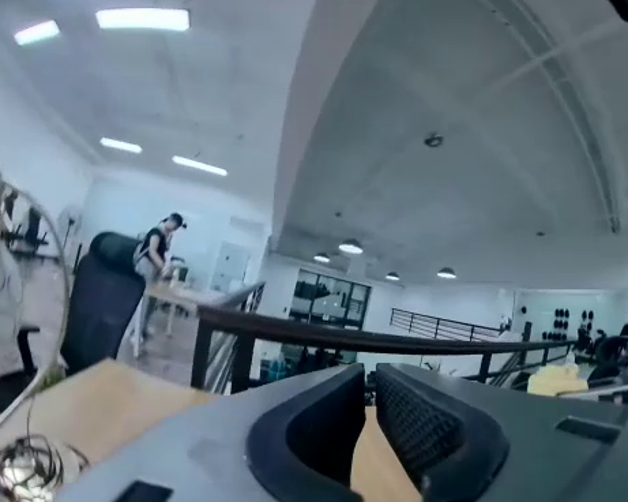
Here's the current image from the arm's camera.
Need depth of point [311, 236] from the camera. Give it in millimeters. 6673mm
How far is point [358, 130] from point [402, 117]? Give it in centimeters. 65.0cm
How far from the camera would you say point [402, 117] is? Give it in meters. 2.246m
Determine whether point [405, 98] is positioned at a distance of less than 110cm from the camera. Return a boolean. false
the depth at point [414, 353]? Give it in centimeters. 77.9cm
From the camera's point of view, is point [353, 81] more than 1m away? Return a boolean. true
